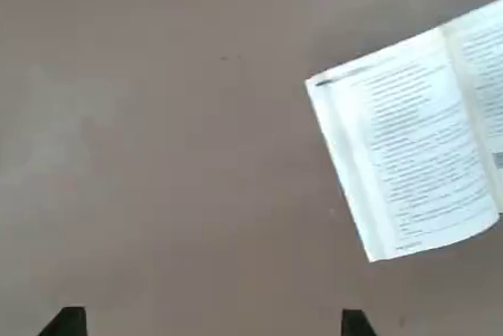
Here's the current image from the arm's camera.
In the left-right direction, the book is displaced from the claw by 0.252 m to the right.
Seen from the wrist camera, the book sits off the gripper axis vertically, at 0.062 m up.
Along the gripper's pointing direction, the book lies ahead of the fingertips by 0.348 m.
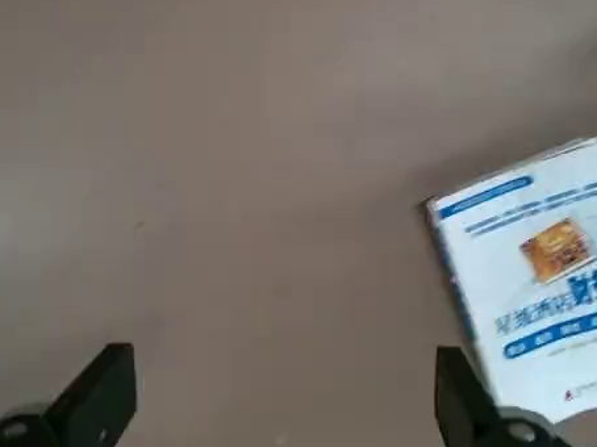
In the left-right direction, the book is displaced from the claw by 0.203 m to the right.
Along the gripper's pointing direction, the book lies ahead of the fingertips by 0.287 m.
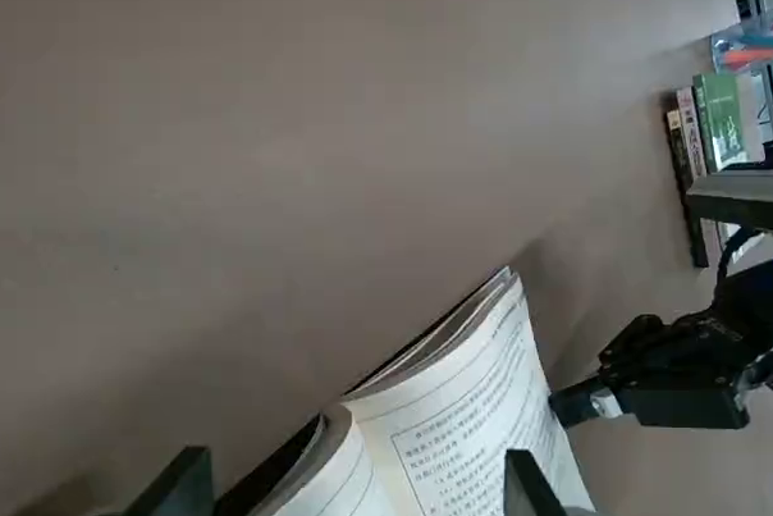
In the left-right direction, the book located at (389,505) is displaced from the claw by 0.008 m to the right.
Along the gripper's pointing direction, the book located at (389,505) lies ahead of the fingertips by 0.059 m.
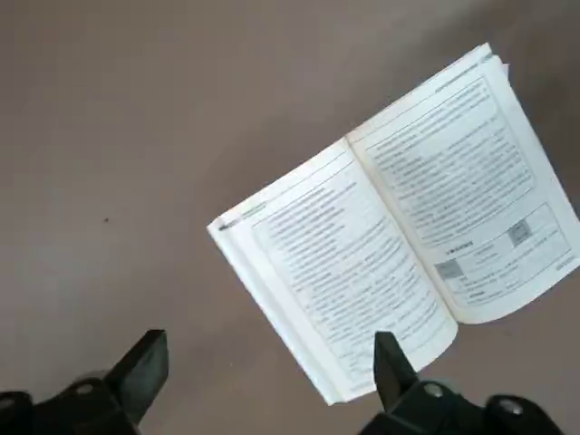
In the left-right direction, the book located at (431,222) is displaced from the claw by 0.144 m to the right.
Along the gripper's pointing direction, the book lies ahead of the fingertips by 0.199 m.
